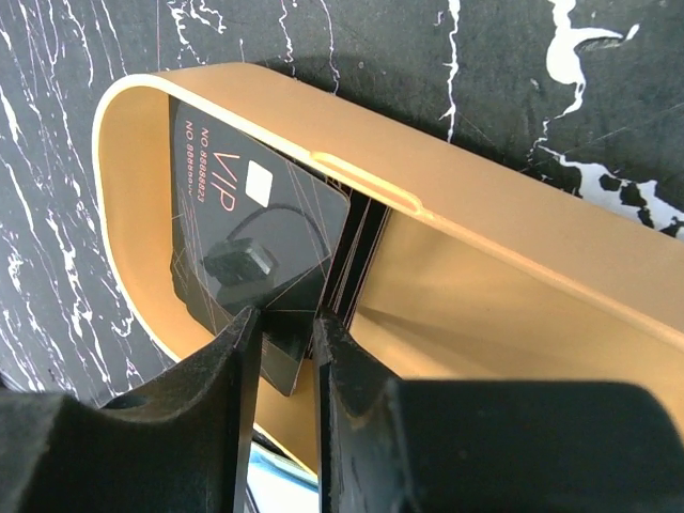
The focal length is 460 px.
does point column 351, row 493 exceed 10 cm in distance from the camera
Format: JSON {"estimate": false}
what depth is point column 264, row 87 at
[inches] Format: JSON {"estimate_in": 4.8}
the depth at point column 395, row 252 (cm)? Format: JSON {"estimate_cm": 14.1}
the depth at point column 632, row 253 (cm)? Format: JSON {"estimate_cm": 8.8}
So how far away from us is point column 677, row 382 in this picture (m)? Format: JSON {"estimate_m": 0.109}
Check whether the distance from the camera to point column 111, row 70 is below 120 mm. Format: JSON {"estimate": false}
